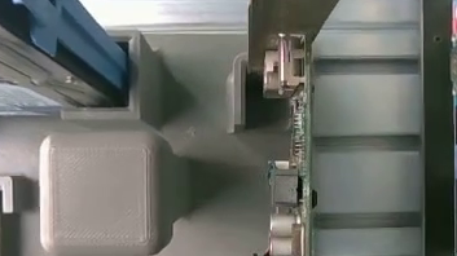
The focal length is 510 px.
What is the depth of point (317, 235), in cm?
26.5
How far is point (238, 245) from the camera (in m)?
0.258
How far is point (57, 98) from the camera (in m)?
0.201
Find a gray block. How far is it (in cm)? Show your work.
Location: (104, 179)
Edge pixels: (40, 191), (172, 191)
Span in the image = 172 − 40 = 132 px
True span ≈ 3.0 cm
Distance from the camera = focal length × true span ÷ span in the image = 510 × 3.0 ÷ 132 = 11.6 cm
